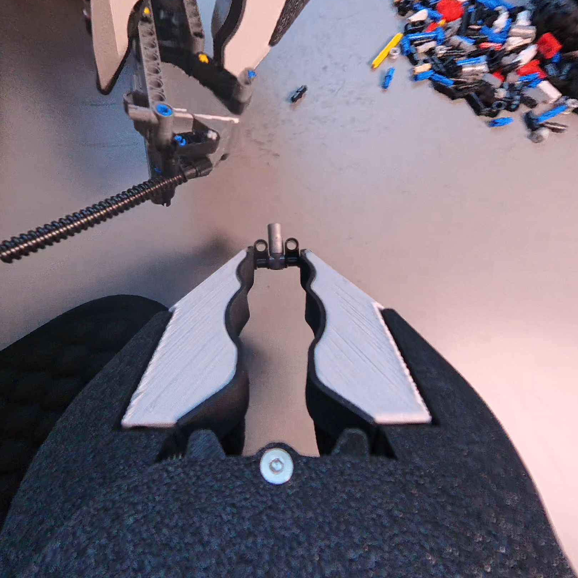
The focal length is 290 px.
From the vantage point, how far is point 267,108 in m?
0.214

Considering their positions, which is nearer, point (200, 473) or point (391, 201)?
point (200, 473)

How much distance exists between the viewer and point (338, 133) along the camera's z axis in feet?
0.694

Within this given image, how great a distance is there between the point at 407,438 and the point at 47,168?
0.858 ft

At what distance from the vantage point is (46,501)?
1.97 inches

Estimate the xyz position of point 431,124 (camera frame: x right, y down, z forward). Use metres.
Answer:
(0.107, -0.125, 0.217)

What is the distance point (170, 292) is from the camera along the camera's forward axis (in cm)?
18.0

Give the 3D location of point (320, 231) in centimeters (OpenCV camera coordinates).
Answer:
(2.1, -3.9, 19.4)

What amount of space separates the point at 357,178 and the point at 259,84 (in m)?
0.109

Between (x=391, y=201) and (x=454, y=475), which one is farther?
(x=391, y=201)

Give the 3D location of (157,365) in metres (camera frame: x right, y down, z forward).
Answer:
(-0.035, 0.020, 0.075)

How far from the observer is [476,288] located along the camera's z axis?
19.0 centimetres

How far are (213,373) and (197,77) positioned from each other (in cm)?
14.2

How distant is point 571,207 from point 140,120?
274 millimetres

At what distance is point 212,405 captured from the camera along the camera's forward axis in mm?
67

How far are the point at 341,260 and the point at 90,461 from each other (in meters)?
0.161

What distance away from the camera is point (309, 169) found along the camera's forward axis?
0.204 m

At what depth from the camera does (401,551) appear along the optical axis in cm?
4.4

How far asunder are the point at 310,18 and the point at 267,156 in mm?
139

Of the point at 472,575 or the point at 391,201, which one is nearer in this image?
the point at 472,575

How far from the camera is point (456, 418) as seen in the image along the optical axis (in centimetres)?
6.6
